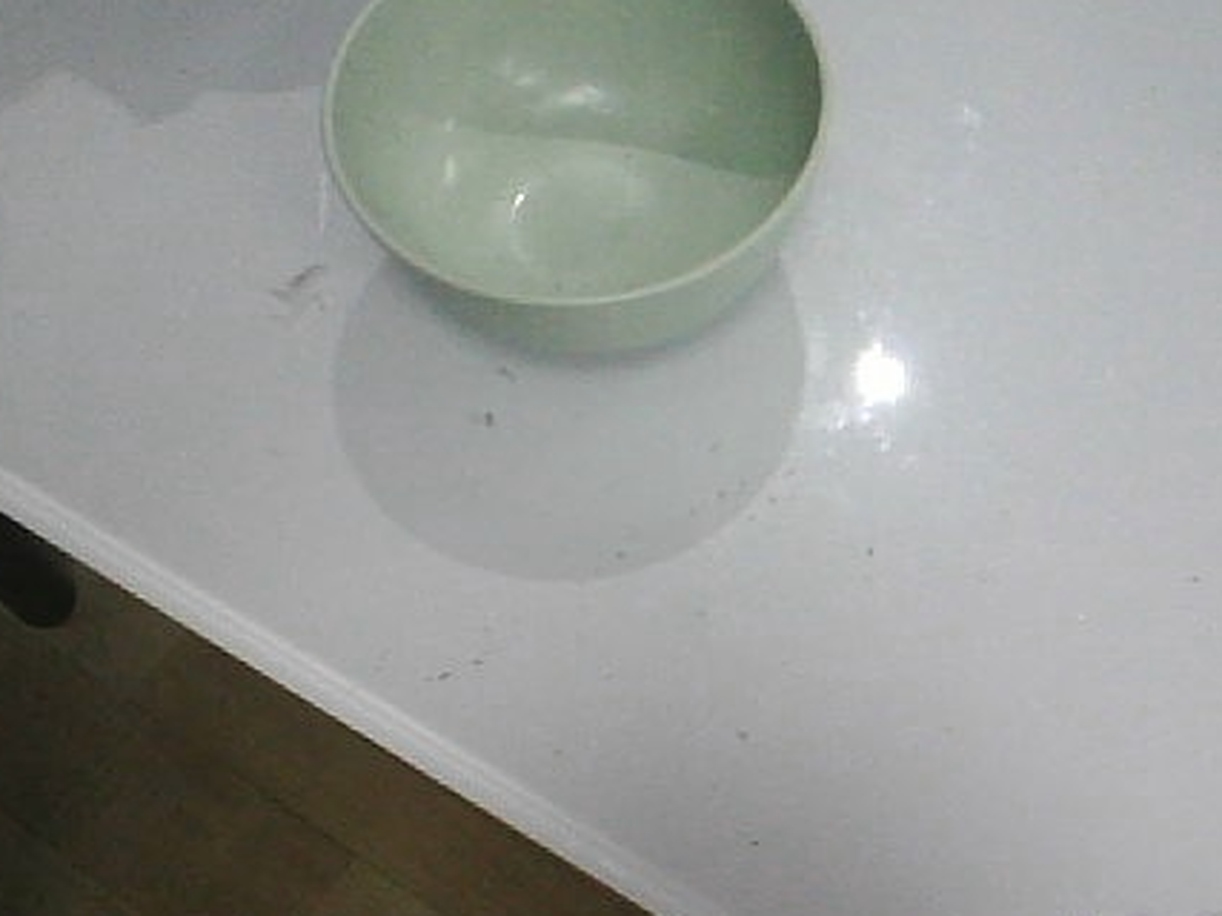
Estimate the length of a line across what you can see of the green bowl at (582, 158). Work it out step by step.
Real size: about 12.5 cm
Opposite edges: (336, 173), (808, 173)
Size in the image = 808 - 336 = 472 px
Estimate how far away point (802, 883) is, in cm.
35.4
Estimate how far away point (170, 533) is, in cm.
39.0
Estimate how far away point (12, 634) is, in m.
1.233
